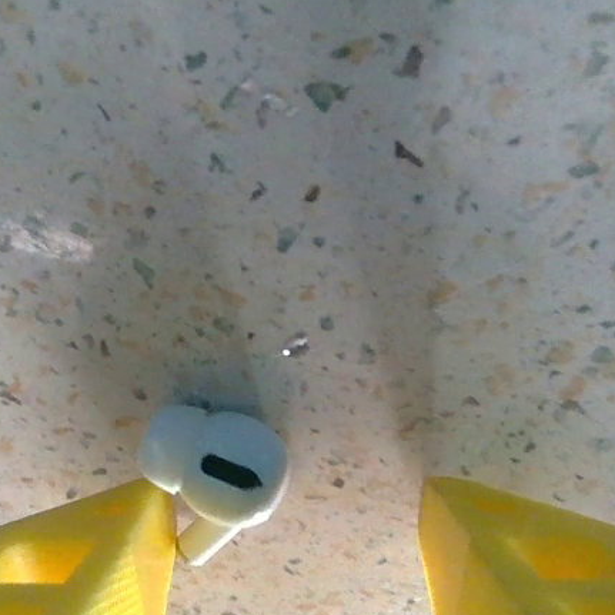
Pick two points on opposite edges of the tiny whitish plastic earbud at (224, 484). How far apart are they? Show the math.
Actual size ≈ 2.0 cm
Opposite edges: (188, 407), (245, 527)
Size in the image = √((245 − 188)² + (527 − 407)²) = 133 px
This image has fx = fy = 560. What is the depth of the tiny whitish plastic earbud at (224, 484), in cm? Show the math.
Depth = focal length × actual size / size in the image = 560 × 2.0 / 133 = 8.4 cm
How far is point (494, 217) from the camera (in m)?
0.069
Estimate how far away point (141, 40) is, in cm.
6.1
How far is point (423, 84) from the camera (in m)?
0.062
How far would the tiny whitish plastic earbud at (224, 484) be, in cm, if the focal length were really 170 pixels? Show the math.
Depth = focal length × actual size / size in the image = 170 × 2.0 / 133 = 2.6 cm
